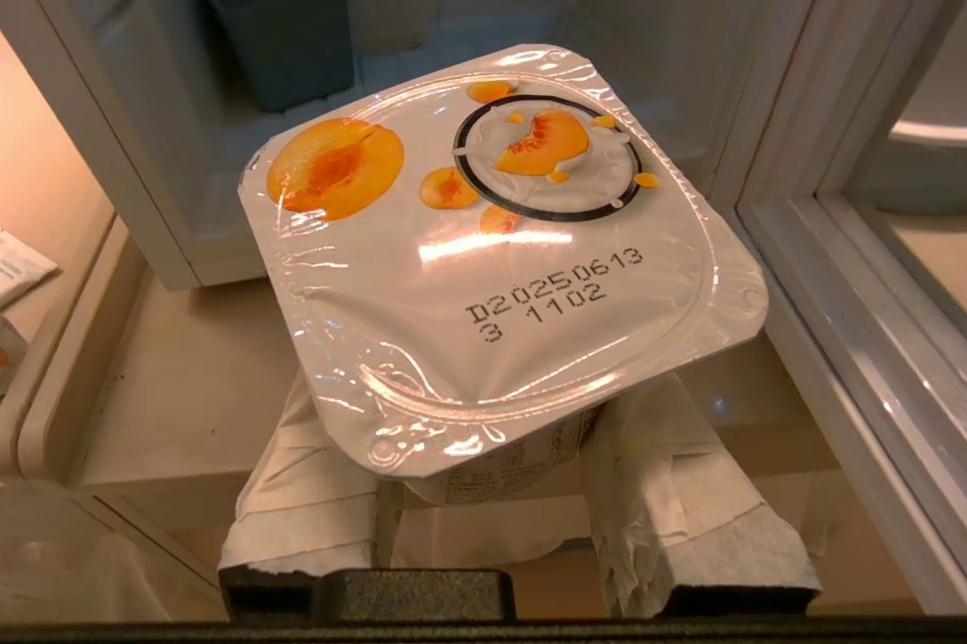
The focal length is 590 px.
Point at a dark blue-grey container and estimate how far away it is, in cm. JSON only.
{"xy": [287, 32], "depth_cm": 38.2}
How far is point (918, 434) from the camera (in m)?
0.217
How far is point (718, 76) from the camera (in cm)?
31.9
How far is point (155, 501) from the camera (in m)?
0.331
